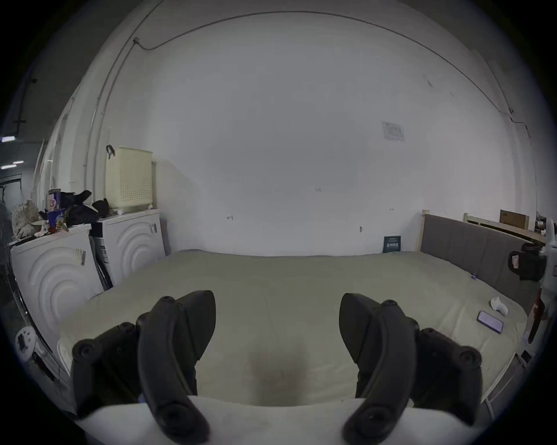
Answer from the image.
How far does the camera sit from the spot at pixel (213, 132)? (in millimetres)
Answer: The depth of the spot at pixel (213, 132) is 1095 mm.
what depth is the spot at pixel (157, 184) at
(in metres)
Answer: The camera is separated from the spot at pixel (157, 184) by 1.195 m.
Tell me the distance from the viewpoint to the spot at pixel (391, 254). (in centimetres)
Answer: The range from the camera to the spot at pixel (391, 254) is 103.6 cm.
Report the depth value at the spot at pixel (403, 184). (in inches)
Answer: In this image, the depth of the spot at pixel (403, 184) is roughly 41.1 in.
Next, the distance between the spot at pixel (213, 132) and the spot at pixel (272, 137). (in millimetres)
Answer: Between the spot at pixel (213, 132) and the spot at pixel (272, 137), the distance is 471 mm.
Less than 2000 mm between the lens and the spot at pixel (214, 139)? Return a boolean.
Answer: True
